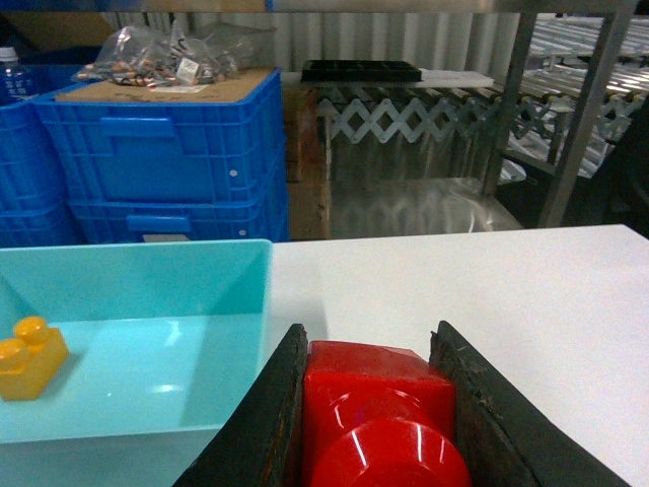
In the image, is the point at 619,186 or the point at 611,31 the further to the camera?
the point at 619,186

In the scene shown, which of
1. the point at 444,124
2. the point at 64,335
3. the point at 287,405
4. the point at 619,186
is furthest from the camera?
the point at 444,124

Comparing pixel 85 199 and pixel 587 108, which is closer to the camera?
pixel 85 199

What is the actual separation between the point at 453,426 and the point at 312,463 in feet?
0.097

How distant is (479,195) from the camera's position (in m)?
1.472

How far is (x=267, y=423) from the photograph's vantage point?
0.068 meters

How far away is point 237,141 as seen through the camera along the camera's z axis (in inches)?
24.42

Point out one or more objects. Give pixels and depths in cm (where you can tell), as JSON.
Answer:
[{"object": "red block", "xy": [376, 420], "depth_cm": 7.3}, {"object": "blue box", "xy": [143, 274]}, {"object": "white table", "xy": [487, 293]}]

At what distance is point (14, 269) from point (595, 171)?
52.09 inches

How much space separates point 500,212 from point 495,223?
3.18 inches

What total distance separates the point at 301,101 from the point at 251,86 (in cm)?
30.5

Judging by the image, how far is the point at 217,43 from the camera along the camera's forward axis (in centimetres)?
83.4

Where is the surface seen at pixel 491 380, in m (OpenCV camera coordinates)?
(0.031, 0.024, 0.078)

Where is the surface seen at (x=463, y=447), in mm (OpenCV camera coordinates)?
(26, 37, 78)

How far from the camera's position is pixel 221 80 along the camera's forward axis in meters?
0.807

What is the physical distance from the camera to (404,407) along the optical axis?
7.8cm

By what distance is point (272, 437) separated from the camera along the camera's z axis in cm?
6.5

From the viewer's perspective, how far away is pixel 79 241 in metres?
0.725
